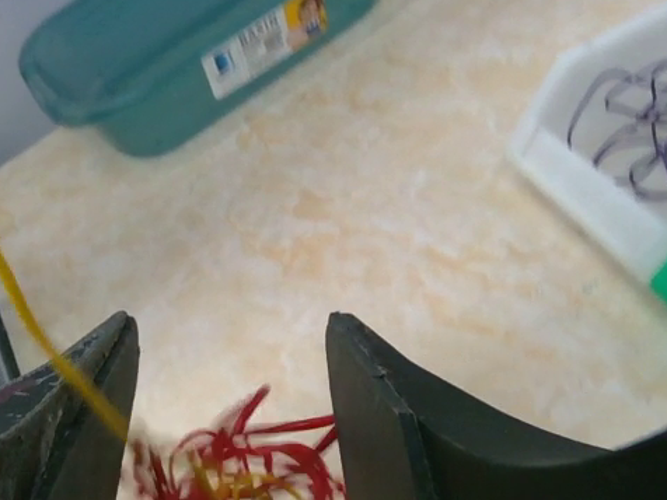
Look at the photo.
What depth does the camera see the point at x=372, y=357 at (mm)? 113mm
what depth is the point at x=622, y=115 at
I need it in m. 0.378m
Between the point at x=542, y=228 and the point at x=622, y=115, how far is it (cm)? 7.9cm
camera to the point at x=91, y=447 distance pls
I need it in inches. 3.9in
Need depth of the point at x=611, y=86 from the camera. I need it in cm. 36.9cm
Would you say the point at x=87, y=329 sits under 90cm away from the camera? yes
